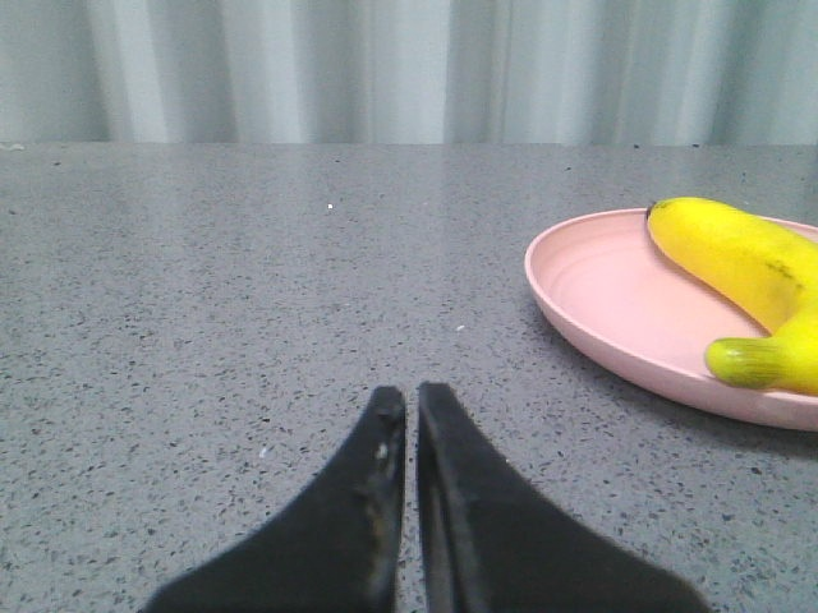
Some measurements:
Operator check: the banana near [756, 275] left or right of TCP? Tell me briefly.
Right!

what's the side-to-side gap from the fingers to the plate near [614, 299]
Tell me briefly.
Probably 115 mm to the right.

What distance along the pointing axis separates the jaws from the banana near [756, 275]? Tell me briefly.
Something like 182 mm.

How much distance separates the camera from the plate near [614, 299]? Tell me briefly.
Approximately 344 mm.

